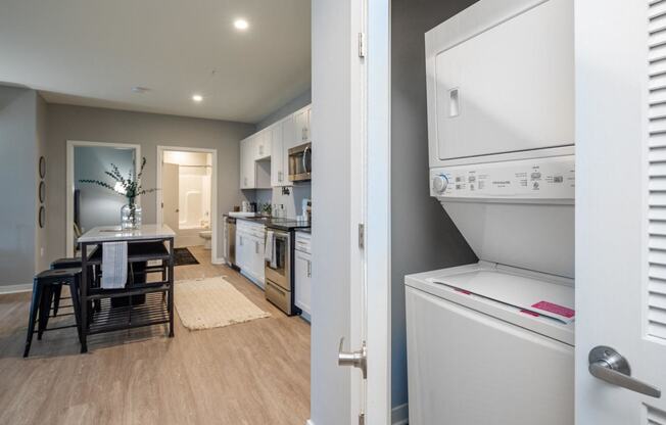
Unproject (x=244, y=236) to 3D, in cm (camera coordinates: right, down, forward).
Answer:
(-132, 36, 512)

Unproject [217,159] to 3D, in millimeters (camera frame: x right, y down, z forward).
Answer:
(-2134, -968, 6320)

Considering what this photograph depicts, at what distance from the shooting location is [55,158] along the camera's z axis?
513 cm

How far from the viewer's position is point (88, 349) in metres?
2.74

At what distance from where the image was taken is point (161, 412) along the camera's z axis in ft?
6.43

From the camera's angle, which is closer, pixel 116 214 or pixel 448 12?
pixel 448 12

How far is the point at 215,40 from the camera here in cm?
316

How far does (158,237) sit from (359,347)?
2525mm

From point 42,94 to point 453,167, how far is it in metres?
5.79

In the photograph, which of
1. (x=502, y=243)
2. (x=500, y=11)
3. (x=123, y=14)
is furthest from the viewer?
(x=123, y=14)

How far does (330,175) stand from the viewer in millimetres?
1516

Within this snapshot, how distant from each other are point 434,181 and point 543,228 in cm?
40

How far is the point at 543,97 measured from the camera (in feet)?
3.10

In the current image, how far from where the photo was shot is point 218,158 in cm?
632

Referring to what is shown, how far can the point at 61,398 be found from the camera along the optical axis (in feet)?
6.82

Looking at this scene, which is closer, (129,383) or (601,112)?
(601,112)

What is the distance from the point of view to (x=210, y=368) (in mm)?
2465

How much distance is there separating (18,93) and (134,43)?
8.25 ft

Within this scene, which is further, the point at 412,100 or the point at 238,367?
the point at 238,367

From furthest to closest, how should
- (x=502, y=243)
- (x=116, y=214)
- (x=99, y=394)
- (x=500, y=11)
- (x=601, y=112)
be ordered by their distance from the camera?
(x=116, y=214) → (x=99, y=394) → (x=502, y=243) → (x=500, y=11) → (x=601, y=112)

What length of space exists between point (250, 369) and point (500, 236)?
1996 mm

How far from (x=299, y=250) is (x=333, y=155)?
2.00 metres

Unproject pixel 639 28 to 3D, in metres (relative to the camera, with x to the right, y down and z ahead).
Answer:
(0.50, -0.30, 0.55)
